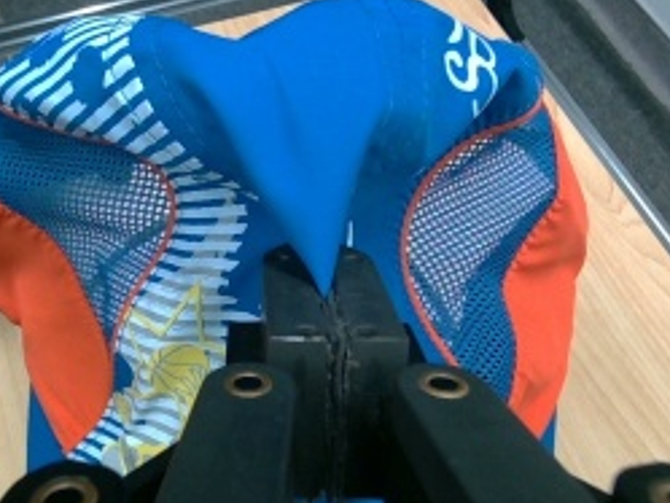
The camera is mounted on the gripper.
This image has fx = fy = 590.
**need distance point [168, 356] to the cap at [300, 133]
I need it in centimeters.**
6.1

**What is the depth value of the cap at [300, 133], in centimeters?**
10.6

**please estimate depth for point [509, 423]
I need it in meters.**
0.067

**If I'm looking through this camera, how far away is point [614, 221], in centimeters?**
51.3

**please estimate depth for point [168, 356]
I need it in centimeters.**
13.1

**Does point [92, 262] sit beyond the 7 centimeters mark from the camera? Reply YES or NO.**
YES.

